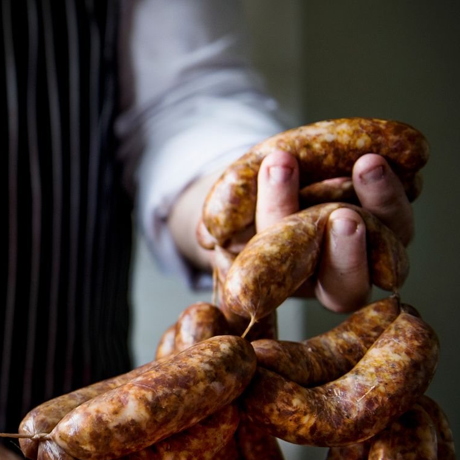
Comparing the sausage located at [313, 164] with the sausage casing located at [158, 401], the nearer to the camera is the sausage casing.
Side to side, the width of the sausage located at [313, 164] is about 2.9 centimeters.
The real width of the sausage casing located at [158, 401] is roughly 2.8 centimeters.
